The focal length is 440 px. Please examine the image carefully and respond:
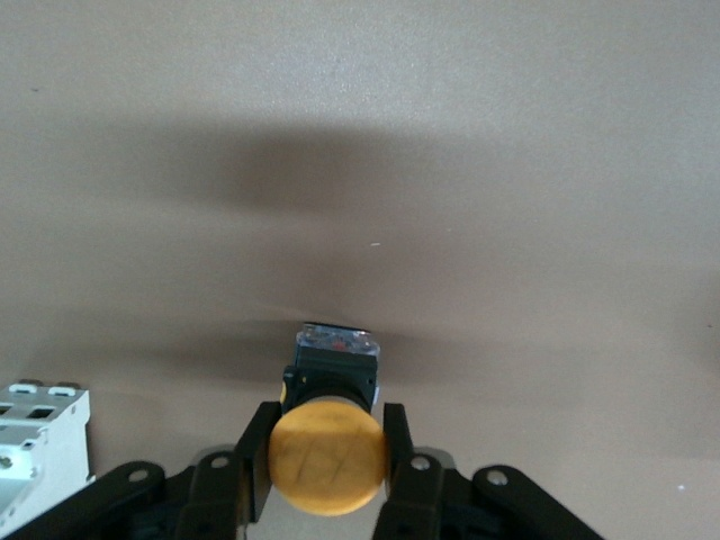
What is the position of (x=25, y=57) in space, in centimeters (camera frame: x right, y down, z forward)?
(-12.6, -8.0, 16.1)

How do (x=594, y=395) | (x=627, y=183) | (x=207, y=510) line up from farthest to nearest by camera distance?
(x=594, y=395), (x=627, y=183), (x=207, y=510)

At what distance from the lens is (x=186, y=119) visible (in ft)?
0.563

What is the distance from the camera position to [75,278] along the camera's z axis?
0.619ft

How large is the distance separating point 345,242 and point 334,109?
55 mm

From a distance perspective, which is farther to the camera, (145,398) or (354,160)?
(145,398)

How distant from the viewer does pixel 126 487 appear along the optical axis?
0.334 ft

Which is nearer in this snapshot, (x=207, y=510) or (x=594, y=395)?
(x=207, y=510)

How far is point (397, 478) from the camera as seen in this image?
0.109m

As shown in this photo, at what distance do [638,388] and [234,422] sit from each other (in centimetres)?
21.1

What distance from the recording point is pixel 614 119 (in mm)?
184

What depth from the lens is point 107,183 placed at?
0.582ft

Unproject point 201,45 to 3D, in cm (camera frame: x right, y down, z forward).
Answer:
(-6.1, -8.6, 16.4)

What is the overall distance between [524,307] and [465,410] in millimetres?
62

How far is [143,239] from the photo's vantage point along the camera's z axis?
0.185 metres

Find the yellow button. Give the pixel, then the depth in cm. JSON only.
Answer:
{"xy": [327, 456], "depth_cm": 13.2}

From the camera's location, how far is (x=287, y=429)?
133 millimetres

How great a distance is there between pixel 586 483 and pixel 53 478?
0.882 ft
